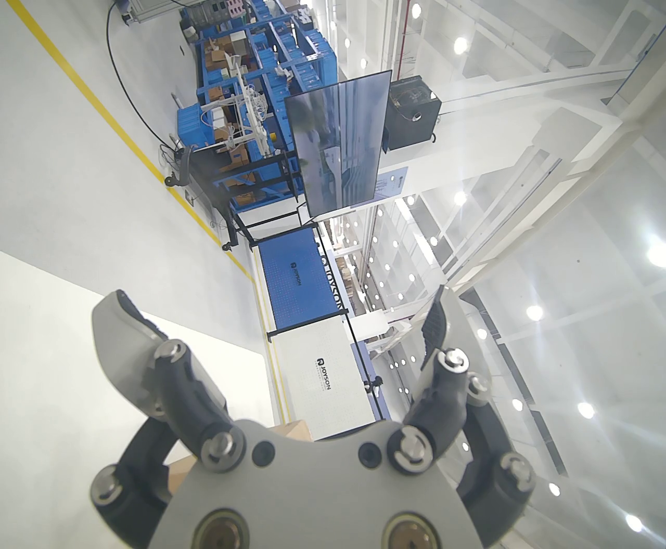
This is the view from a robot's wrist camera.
<question>Say the depth of the spot at pixel (265, 88).</question>
<answer>It's roughly 356 cm from the lens.</answer>
<question>Is the spot at pixel (308, 72) nearer to the point the photo was taken from than the spot at pixel (106, 172)? Write 1 for yes and 0 for no.</question>
<answer>0</answer>
<question>Estimate the camera's range to the spot at pixel (259, 173).</question>
<answer>About 264 cm from the camera.</answer>
<question>Estimate depth: the spot at pixel (534, 149).</question>
<answer>It's roughly 357 cm from the lens.</answer>
<question>How far is the spot at pixel (106, 172) away from the spot at pixel (534, 149)?</question>
<answer>Best guess: 518 cm.</answer>
<question>From the camera, how far is the spot at pixel (391, 34)?</question>
<answer>The camera is 384 cm from the spot at pixel (391, 34).</answer>
<question>What is the direct line distance between the spot at pixel (391, 34) and the spot at pixel (259, 173)?</question>
<answer>Roughly 363 cm.</answer>
